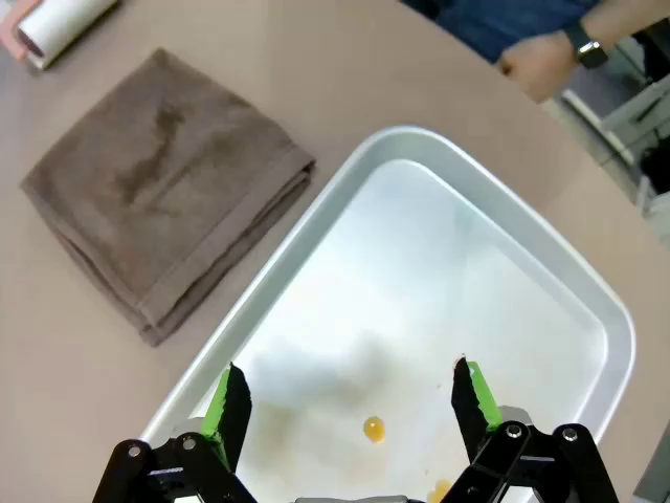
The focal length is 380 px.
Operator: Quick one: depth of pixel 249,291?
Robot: Approximately 0.217 meters
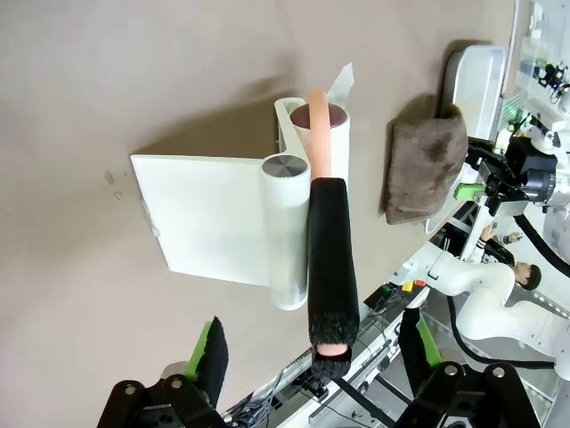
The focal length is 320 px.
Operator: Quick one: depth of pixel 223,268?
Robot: Approximately 0.227 meters
